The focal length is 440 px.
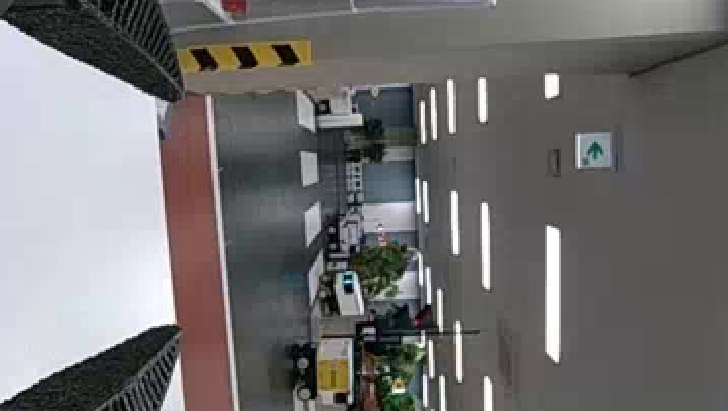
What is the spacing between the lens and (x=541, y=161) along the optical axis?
4302 millimetres

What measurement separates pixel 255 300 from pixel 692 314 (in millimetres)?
3184

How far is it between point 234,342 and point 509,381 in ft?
12.676

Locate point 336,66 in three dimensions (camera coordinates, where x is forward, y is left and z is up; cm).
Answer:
(214.0, 13.4, 67.5)

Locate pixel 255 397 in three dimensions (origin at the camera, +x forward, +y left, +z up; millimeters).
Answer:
(3754, 941, -1662)

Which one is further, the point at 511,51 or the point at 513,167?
the point at 513,167

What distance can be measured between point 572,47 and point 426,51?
0.707 metres

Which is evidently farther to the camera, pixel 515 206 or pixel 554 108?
pixel 515 206

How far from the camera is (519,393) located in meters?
5.226

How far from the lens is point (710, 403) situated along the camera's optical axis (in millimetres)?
2209

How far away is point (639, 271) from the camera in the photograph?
2768 mm

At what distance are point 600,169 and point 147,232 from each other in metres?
3.348

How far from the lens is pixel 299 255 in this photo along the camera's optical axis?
6.109m

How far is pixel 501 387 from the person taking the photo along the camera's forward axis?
19.696 ft

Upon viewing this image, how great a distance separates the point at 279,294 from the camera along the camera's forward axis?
15.934ft

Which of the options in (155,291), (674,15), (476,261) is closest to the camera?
(155,291)

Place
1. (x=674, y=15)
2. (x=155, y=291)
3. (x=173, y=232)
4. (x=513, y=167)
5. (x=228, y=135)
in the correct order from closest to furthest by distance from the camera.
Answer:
(x=155, y=291)
(x=674, y=15)
(x=173, y=232)
(x=228, y=135)
(x=513, y=167)

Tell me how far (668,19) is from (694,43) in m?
0.275

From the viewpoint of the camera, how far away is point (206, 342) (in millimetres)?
2892

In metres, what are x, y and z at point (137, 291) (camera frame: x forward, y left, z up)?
(0.446, 0.233, -0.089)

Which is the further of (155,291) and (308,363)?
(308,363)

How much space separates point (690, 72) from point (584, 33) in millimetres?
771

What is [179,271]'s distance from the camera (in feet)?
8.475
